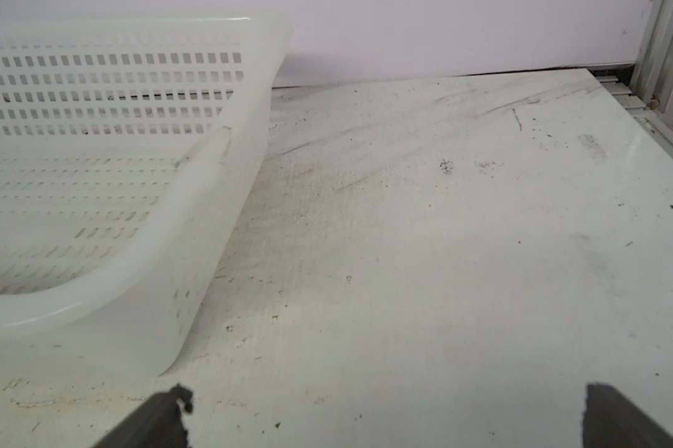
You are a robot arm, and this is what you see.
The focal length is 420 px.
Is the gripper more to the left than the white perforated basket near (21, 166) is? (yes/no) No.
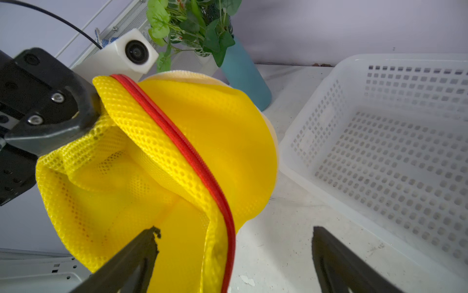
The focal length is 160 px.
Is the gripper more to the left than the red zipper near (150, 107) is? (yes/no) No.
